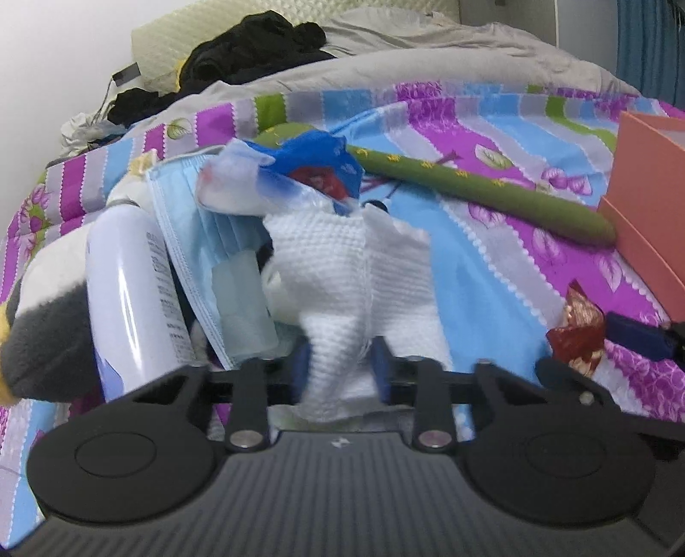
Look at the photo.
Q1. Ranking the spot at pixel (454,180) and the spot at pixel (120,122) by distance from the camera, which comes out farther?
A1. spot at pixel (120,122)

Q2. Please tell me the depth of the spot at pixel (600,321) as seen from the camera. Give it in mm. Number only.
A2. 146

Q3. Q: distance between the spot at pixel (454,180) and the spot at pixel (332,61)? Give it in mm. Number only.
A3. 441

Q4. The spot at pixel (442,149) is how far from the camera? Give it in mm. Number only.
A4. 368

